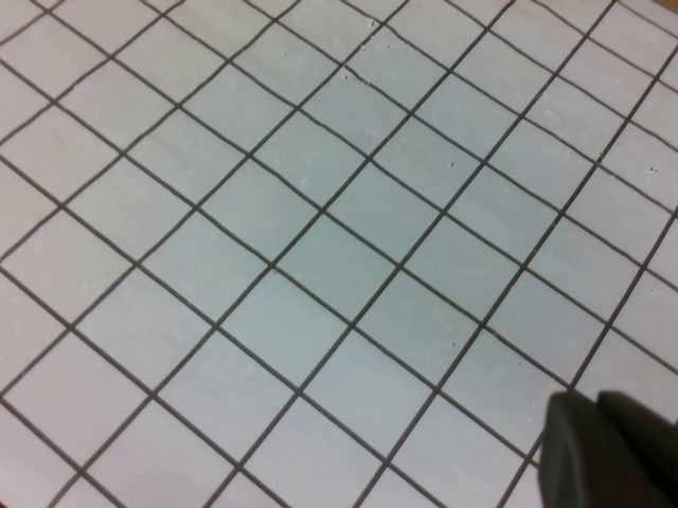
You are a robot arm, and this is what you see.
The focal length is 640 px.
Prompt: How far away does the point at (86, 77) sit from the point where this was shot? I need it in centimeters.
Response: About 34.5 cm from the camera.

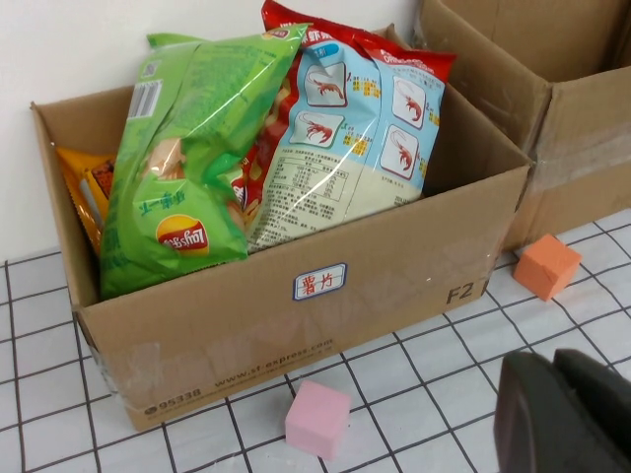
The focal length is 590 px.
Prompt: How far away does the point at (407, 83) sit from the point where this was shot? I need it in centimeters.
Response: About 42.0 cm from the camera.

